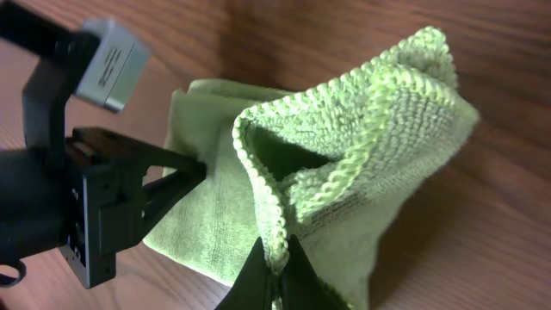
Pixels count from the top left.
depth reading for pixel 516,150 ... 144 mm
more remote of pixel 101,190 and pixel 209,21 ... pixel 209,21
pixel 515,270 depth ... 144 mm
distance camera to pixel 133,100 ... 274 mm
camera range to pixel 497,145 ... 148 mm
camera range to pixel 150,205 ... 184 mm
